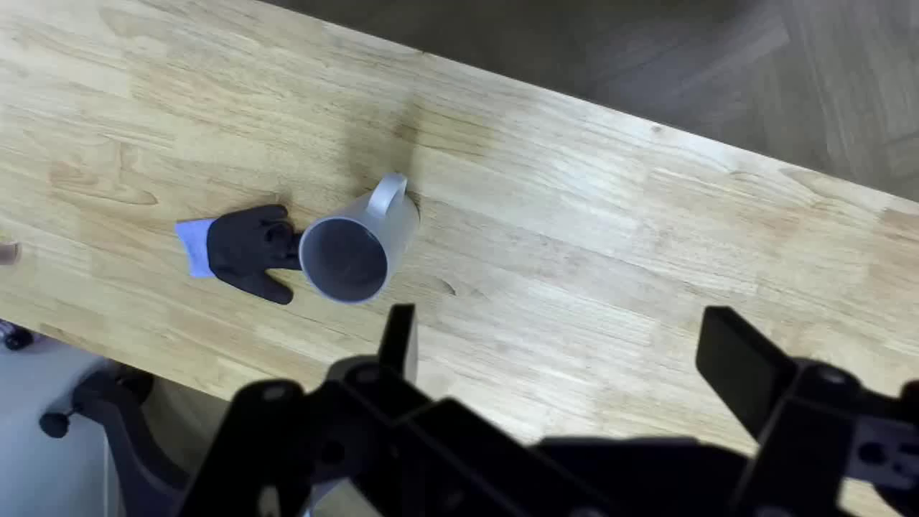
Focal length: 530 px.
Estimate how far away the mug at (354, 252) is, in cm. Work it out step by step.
Actual span ≈ 13.4 cm
Edge pixels: (310, 282), (418, 210)
Apparent span = √((418 − 310)² + (282 − 210)²) = 130 px
Distance = focal length × actual span / apparent span = 530 × 13.4 / 130 = 54.6 cm
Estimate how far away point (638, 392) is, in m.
0.603
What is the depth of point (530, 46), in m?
1.135
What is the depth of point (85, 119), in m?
0.602
